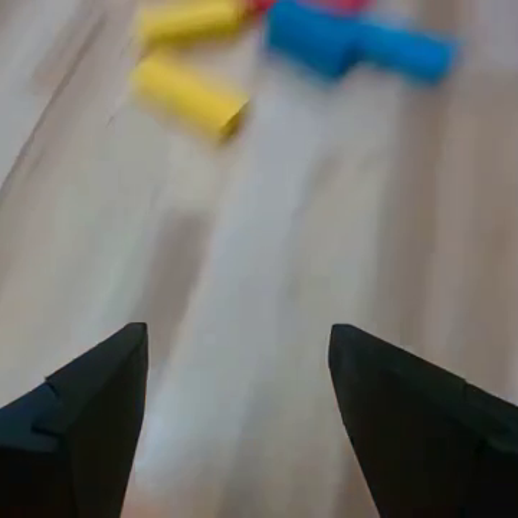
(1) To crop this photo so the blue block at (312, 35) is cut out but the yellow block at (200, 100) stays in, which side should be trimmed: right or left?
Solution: right
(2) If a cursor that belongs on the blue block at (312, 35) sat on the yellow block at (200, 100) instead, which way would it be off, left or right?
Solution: left
